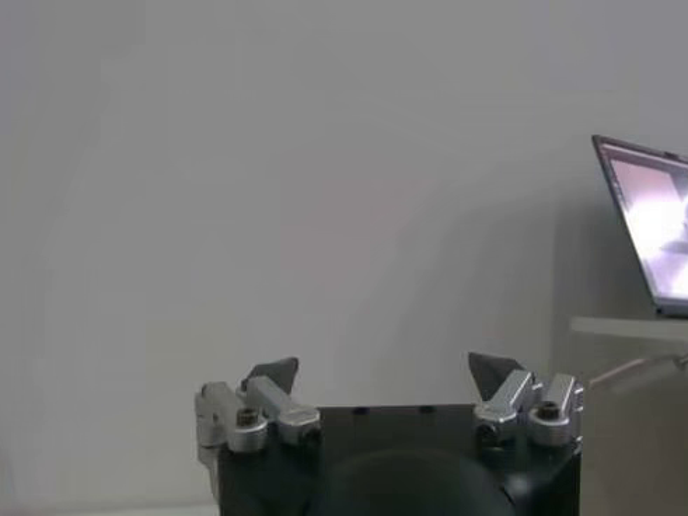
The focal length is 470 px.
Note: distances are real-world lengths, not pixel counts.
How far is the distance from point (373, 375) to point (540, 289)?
29.2cm

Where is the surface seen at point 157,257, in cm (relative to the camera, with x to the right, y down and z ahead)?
(-19.9, 0.0, 51.3)

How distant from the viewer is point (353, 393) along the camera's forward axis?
57.3cm

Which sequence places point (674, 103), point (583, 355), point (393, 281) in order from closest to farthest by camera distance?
point (393, 281) → point (583, 355) → point (674, 103)

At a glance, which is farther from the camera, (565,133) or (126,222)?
(565,133)

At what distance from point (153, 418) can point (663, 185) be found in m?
0.703

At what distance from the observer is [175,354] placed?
512mm

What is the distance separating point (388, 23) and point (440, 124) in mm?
147

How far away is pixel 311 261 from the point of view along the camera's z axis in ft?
1.867

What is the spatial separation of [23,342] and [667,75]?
41.23 inches

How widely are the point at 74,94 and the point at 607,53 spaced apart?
0.783 meters

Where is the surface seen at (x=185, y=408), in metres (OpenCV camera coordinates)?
(-0.169, 0.162, 0.509)

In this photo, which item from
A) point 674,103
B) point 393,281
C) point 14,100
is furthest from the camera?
point 674,103

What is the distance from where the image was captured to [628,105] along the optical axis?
0.765m

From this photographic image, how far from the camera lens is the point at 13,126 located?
0.475m

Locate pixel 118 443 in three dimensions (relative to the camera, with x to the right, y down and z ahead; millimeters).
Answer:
(-230, 190, 486)

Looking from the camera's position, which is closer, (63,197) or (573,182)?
(63,197)

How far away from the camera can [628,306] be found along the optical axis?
2.376ft

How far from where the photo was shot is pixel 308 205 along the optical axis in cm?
57.1

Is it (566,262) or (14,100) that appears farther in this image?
(566,262)

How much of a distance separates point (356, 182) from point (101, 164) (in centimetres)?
28.4

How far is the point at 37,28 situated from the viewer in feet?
1.572

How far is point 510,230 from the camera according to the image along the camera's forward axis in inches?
26.30
